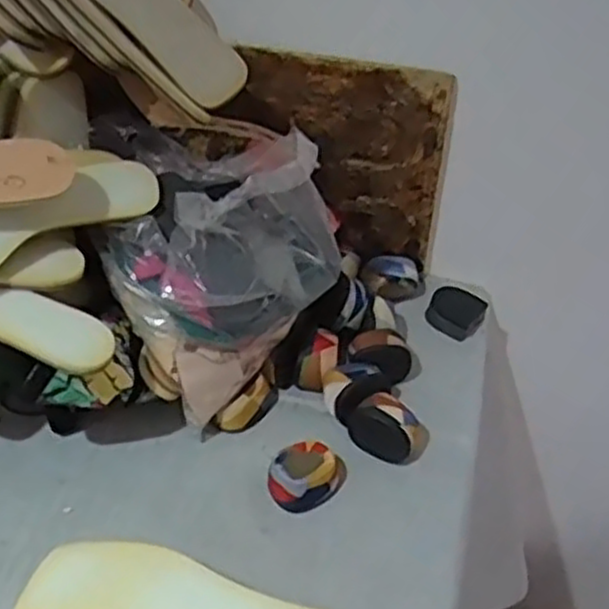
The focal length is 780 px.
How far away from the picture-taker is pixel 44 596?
53.8 cm

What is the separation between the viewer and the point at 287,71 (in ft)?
2.460

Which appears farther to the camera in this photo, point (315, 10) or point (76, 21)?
point (315, 10)

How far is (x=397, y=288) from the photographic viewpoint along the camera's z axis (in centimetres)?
85.5

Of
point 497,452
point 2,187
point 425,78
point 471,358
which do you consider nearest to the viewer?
point 2,187

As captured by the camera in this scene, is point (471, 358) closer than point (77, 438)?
No

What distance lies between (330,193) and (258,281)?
0.203m

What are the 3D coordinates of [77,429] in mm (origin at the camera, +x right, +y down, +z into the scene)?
(-215, 119, 751)

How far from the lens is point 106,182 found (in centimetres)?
66.7

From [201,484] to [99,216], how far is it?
253mm

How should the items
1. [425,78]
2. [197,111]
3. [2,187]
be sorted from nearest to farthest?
[2,187]
[197,111]
[425,78]

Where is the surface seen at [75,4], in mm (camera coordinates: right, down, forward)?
(-182, -239, 624)

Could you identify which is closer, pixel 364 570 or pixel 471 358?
pixel 364 570

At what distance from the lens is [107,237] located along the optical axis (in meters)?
0.679

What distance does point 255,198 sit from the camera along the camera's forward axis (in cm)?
71.1

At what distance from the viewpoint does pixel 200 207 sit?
67.4cm

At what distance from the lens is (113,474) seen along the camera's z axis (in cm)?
71.5

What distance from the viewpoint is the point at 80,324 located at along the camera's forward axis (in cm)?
61.9

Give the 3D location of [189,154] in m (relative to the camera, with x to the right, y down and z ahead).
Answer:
(-0.107, -0.140, 0.728)

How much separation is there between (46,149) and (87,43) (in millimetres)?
93

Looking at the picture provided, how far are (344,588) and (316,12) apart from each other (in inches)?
23.84

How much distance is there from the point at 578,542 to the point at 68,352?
91.2 cm

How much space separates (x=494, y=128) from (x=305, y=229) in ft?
0.702
